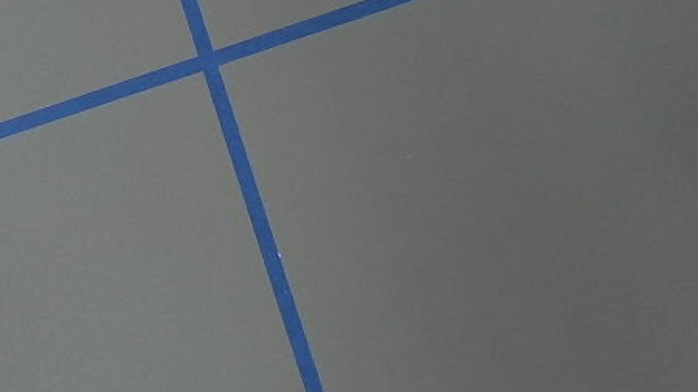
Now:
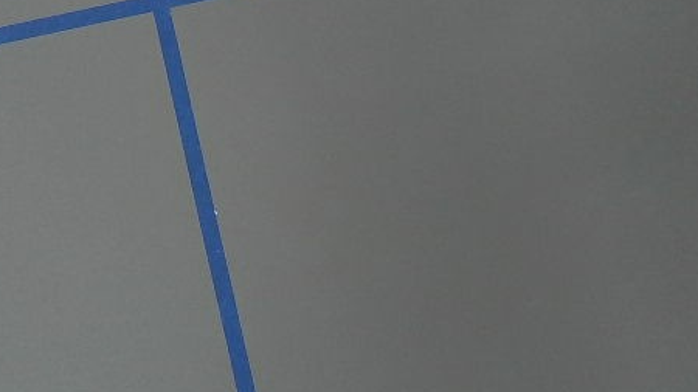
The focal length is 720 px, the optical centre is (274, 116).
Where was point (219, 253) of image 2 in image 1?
[286, 293]
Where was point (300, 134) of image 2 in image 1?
[352, 172]
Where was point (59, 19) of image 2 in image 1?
[118, 87]
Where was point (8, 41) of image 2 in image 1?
[74, 112]
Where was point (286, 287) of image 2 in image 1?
[353, 321]
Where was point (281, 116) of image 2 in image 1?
[332, 157]
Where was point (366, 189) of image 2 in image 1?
[422, 220]
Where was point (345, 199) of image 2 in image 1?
[402, 231]
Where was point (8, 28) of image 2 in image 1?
[73, 100]
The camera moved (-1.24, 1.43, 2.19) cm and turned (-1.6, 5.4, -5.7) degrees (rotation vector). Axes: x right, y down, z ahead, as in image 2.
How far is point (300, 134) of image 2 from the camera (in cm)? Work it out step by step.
Match in image 1: (352, 172)
Lens distortion: small
Corrected for the turn = (352, 172) rotated by (1.6, -5.4, 5.7) degrees = (279, 156)
Shift in y = 156 − 134 = 22 px
Pixels from centre = 156 − 116 = 40 px
Depth = (focal length × move down − pixels from centre × move ahead) ÷ shift = (720 × 1.43 − 40 × 2.19) ÷ 22 = (1029.6 − 87.6) ÷ 22 = 942 ÷ 22 = 42.8 cm
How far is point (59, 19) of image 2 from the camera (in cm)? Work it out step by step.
Match in image 1: (118, 87)
Lens distortion: small
Corrected for the turn = (118, 87) rotated by (1.6, -5.4, 5.7) degrees = (50, 47)
Shift in y = 47 − 19 = 28 px
Pixels from centre = 47 − 116 = -69 px
Depth = (focal length × move down − pixels from centre × move ahead) ÷ shift = (720 × 1.43 − (-69) × 2.19) ÷ 28 = (1029.6 − (-151.11)) ÷ 28 = 1180.71 ÷ 28 = 42.2 cm
